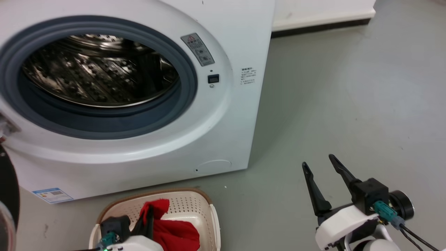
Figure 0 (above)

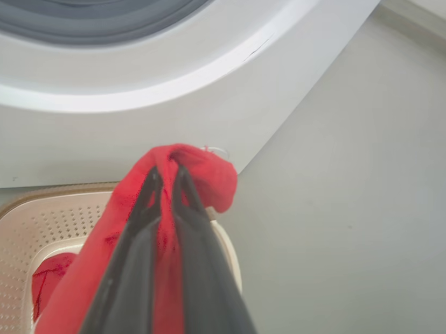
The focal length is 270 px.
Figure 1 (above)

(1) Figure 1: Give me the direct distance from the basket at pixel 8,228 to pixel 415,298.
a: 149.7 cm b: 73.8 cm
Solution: b
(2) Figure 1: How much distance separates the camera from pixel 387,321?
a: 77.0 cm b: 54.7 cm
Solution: b
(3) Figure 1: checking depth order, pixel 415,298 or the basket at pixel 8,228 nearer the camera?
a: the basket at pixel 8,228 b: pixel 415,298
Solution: a
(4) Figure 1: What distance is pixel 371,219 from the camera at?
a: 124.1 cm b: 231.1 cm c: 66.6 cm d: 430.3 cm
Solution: c
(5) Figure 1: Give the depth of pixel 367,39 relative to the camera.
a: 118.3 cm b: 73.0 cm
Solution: a
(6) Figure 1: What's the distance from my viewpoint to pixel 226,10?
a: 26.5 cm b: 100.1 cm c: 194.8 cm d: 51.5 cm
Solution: a
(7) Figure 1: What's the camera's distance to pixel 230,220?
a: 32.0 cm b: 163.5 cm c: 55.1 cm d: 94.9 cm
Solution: c
